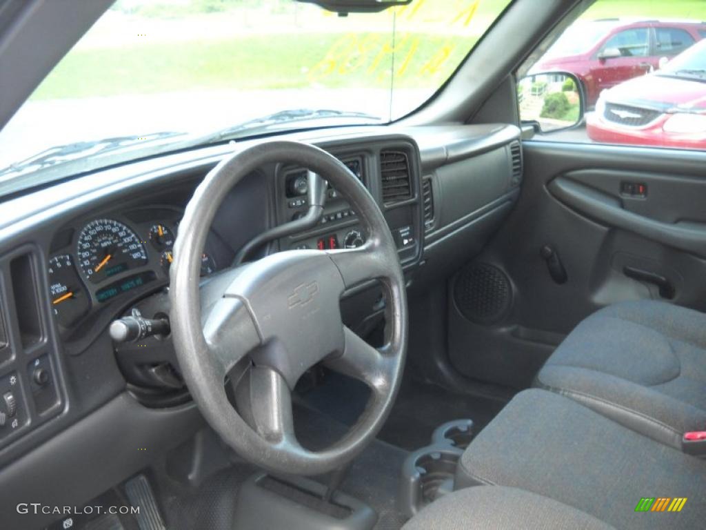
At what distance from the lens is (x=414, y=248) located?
7.77 ft

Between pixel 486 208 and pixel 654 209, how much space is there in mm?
581

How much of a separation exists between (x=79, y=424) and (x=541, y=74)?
2231 millimetres

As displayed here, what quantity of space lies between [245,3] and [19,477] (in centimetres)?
123

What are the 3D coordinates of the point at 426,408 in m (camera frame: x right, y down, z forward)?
(0.27, 0.52, 2.89)

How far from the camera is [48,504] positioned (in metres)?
1.46

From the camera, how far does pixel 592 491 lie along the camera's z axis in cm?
145

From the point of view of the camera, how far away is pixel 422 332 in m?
3.06

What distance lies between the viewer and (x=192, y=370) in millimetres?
1142

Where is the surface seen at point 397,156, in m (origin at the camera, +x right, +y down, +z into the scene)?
(0.13, -0.32, 2.29)

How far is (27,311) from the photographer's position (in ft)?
4.28

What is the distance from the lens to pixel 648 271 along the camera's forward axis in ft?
9.07

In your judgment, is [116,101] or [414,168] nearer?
[116,101]

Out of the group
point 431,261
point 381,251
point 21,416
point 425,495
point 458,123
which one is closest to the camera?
point 21,416

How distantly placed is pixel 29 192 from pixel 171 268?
1.56 feet

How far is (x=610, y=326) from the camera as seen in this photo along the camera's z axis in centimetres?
211

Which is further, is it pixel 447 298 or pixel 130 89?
pixel 447 298

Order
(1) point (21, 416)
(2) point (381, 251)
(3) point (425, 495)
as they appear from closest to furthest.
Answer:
(1) point (21, 416)
(2) point (381, 251)
(3) point (425, 495)

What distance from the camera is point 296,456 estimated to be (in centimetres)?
128

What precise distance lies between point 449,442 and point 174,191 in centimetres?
117

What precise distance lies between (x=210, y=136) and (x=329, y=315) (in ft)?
2.59

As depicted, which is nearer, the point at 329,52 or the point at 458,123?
the point at 329,52

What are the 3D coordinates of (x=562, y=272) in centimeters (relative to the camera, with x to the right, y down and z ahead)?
(77, 3, 292)
